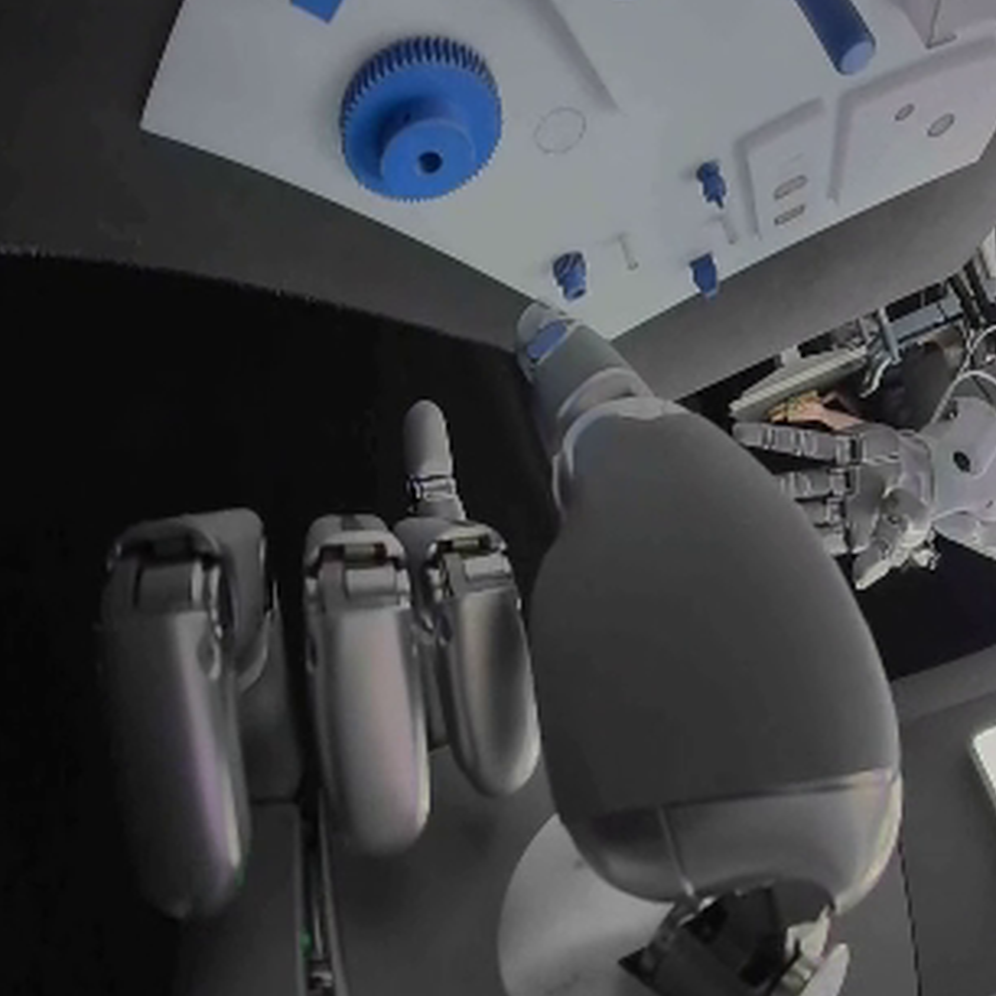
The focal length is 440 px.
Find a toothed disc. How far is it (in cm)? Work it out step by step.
Location: (428, 122)
Edges: (419, 40), (419, 200)
Span in the image = 200 - 40 = 160 px
Real span ≈ 4.8 cm
Distance = focal length × real span / span in the image = 440 × 4.8 / 160 = 13.2 cm
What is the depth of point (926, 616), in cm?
218.5
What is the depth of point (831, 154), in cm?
21.5
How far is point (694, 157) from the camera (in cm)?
20.3
